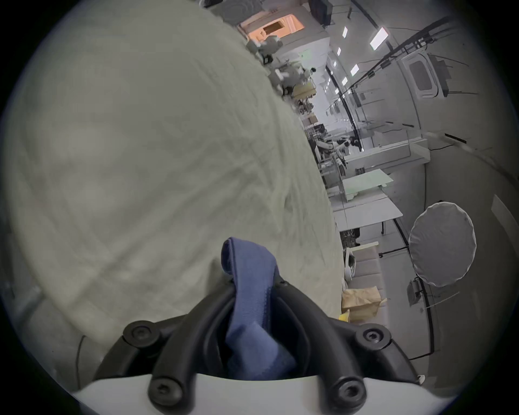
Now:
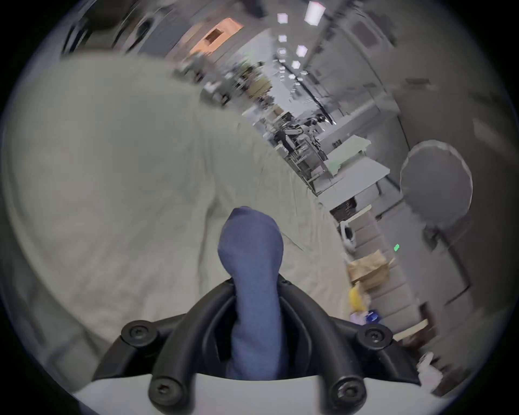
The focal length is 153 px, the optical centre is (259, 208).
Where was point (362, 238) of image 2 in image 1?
[361, 270]
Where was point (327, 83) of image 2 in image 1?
[368, 109]
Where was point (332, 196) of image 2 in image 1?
[341, 219]
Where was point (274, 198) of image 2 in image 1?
[315, 207]
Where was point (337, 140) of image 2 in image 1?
[361, 167]
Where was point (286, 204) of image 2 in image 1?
[321, 216]
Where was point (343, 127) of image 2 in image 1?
[370, 157]
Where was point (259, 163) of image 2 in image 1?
[307, 167]
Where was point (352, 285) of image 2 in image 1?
[342, 312]
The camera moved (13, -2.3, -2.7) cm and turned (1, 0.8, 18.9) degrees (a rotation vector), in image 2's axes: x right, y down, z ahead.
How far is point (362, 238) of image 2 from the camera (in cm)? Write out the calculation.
In image 1: (361, 270)
Lens distortion: too large to triangulate
Depth by eye ~ 114.2 cm
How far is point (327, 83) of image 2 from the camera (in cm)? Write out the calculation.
In image 1: (368, 109)
Lens distortion: too large to triangulate
Depth by eye ~ 506.9 cm
